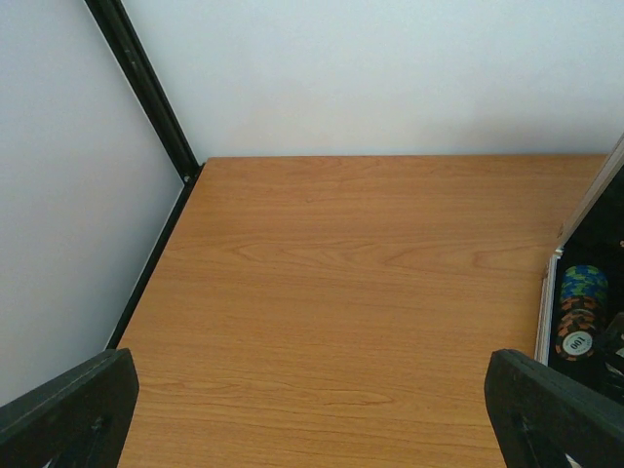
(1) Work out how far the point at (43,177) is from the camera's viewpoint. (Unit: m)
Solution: 0.417 meters
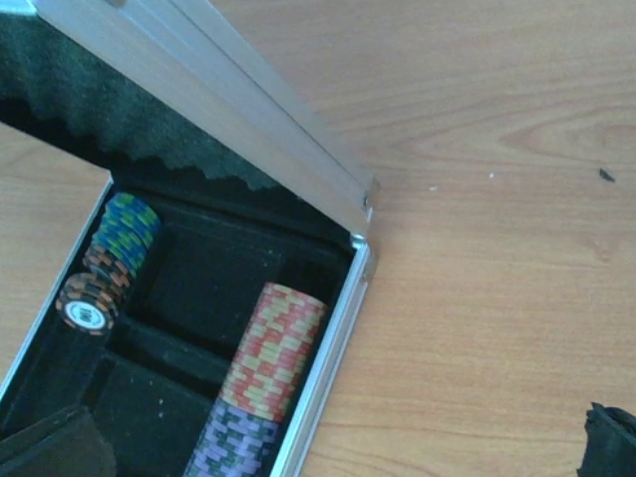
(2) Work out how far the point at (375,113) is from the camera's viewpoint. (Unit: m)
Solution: 0.355 meters
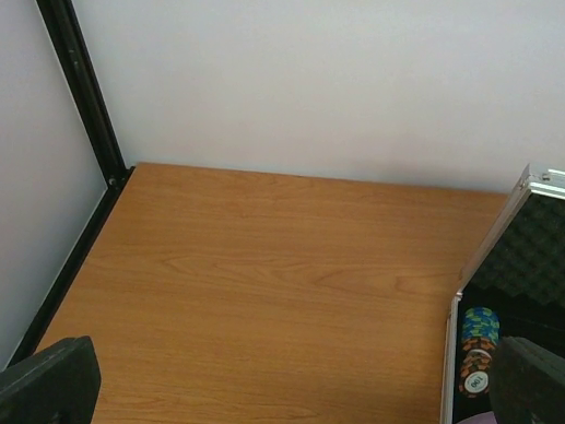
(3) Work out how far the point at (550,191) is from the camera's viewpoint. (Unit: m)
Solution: 0.343 meters
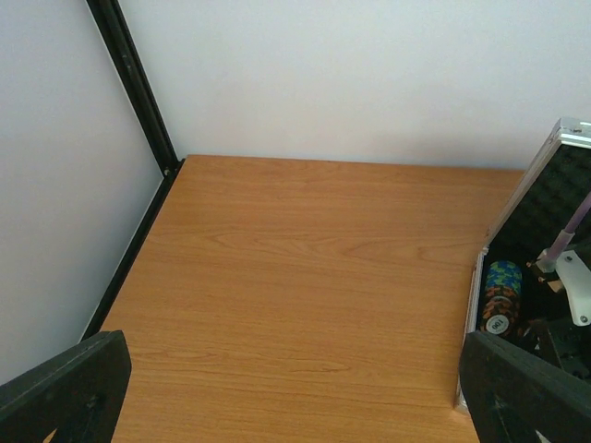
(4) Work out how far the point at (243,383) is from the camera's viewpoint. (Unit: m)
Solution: 0.416 meters
